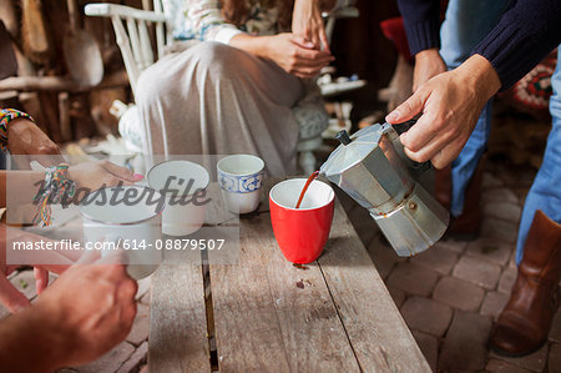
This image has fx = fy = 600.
For the red mug at (303, 220), the width is 3.2 in.
The physical width of the white cup with blue pattern at (241, 182) comes out to 2.6 in.
Of the white cup at (125, 226) and the brown leather boot at (470, 202), the more distant from the viewpoint is the brown leather boot.
